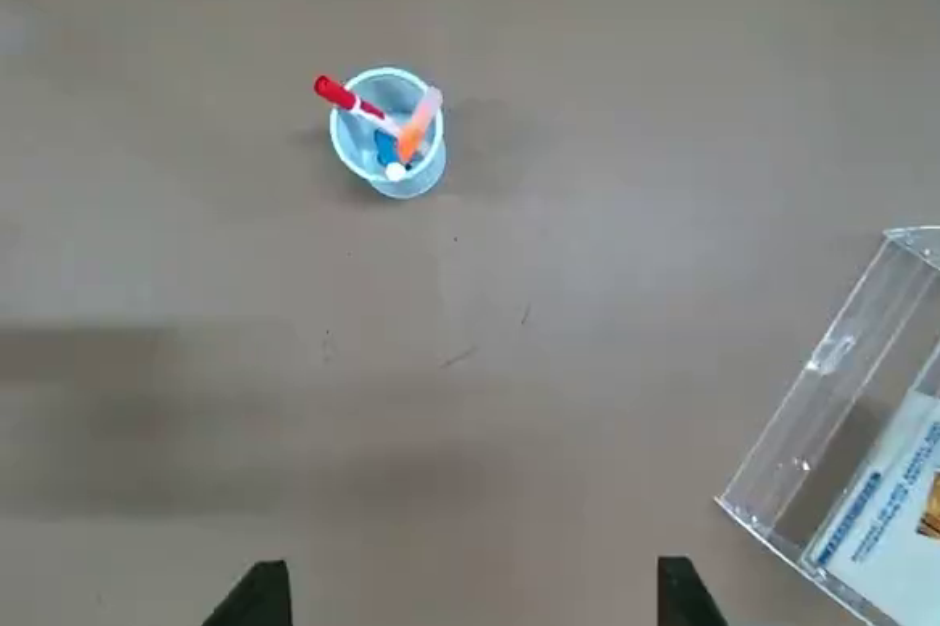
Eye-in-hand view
Test item: indicate whether the white booklet is located left or right of the gripper.
Right.
Quick one: depth of the white booklet? Roughly is fine. Don't use digits.
Forty-six centimetres.
